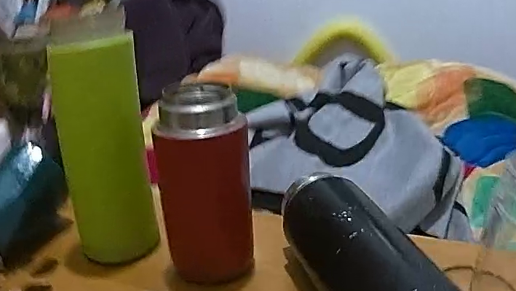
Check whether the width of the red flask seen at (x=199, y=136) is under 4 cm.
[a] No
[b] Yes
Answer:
a
